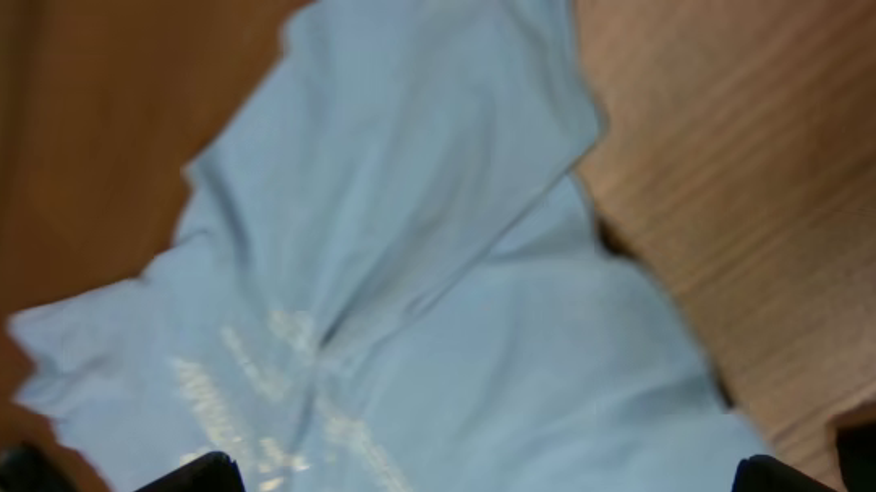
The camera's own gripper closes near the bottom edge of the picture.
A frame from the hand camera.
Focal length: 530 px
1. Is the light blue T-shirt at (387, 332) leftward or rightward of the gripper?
Left
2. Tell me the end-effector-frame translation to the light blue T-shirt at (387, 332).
7.0 cm to the left, 10.7 cm down, 24.7 cm forward
